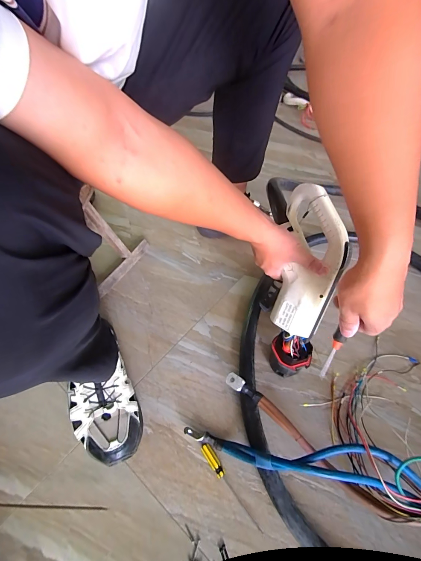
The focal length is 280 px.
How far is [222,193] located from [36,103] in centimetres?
20.6

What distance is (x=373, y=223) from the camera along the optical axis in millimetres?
265

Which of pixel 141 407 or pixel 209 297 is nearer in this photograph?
pixel 141 407

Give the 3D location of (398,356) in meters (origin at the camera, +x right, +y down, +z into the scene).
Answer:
(0.407, 0.164, 0.598)

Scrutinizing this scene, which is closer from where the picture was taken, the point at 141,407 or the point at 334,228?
the point at 334,228

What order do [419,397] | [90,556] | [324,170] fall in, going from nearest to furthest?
1. [90,556]
2. [419,397]
3. [324,170]

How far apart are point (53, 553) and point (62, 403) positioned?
21.0 centimetres

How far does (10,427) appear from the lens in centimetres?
49.8

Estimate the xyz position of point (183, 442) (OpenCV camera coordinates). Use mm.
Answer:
(-47, 286, 490)

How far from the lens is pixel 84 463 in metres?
0.467

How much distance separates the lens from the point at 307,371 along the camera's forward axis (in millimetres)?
570

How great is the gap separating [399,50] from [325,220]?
0.239 meters

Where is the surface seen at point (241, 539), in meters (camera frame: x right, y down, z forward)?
(0.047, 0.390, 0.416)

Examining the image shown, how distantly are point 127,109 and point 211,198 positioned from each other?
12.1 centimetres

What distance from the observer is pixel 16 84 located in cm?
15.3

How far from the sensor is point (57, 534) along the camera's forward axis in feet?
1.364

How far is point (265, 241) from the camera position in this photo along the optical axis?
0.412 metres

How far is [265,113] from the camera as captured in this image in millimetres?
557

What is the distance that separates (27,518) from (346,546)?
48.7 cm

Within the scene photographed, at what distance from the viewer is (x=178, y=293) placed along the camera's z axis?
0.669 metres

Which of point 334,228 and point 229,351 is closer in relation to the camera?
point 334,228

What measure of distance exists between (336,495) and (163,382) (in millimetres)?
346

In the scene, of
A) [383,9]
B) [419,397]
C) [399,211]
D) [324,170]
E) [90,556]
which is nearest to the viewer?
[383,9]
